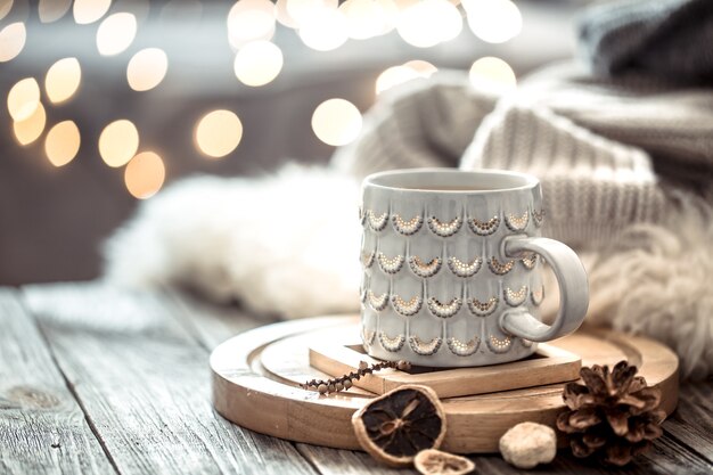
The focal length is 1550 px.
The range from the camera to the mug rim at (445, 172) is 81.6 centimetres.
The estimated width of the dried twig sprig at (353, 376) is 0.6 centimetres.
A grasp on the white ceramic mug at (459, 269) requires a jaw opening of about 11.5 centimetres.
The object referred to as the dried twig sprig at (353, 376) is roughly 5.4 centimetres long.
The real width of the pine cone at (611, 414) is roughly 4.9 centimetres.
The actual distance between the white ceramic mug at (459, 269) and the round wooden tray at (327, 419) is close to 9.7 centimetres.
